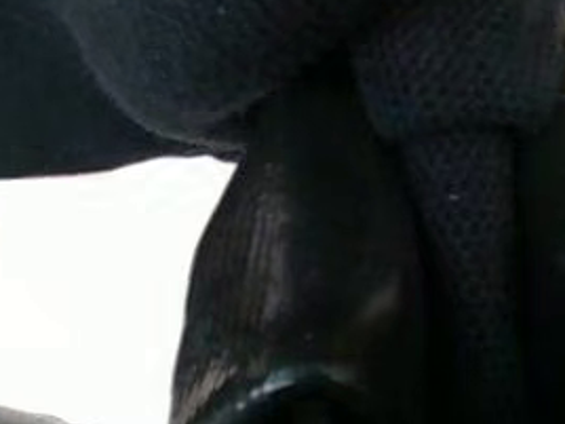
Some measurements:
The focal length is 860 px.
### From where this photo was taken, how far away is the surface at (374, 123)?
It's about 62 millimetres away.

### What's the distance from my viewpoint to the cloth located at (466, 136)?
Looks like 60 millimetres.

### From the camera, how far is the surface at (418, 243)?
I'd say 60 millimetres.

### the depth at the surface at (283, 49)?
Depth: 63 millimetres.

### Depth of the surface at (447, 138) from the viewer?
The surface at (447, 138) sits about 60 millimetres away.

### From this vantage point, how far off is the surface at (426, 186)?
Approximately 60 millimetres.

### What is the Euclidean distance between the cloth located at (466, 136) and the surface at (426, 186)?
My estimate is 5 millimetres.

